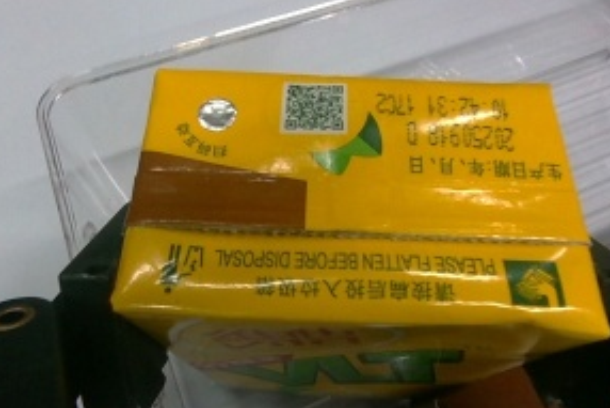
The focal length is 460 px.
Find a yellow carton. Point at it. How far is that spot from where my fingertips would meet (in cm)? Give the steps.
Where the fingertips would meet: pixel (330, 234), depth ≈ 11.2 cm
Yellow carton: pixel (355, 253), depth ≈ 5.9 cm
Ahead = object depth - fingertip depth = 5.9 - 11.2 = -5.3 cm
Right of the fingertips ≈ -0.2 cm
Down from the fingertips ≈ -0.1 cm
Total distance = √(ahead² + right² + down²) = √((-5.3)² + (-0.2)² + (-0.1)²) = 5.3 cm
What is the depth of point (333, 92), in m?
0.070
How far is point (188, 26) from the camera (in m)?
0.241
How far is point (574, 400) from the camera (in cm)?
7.4
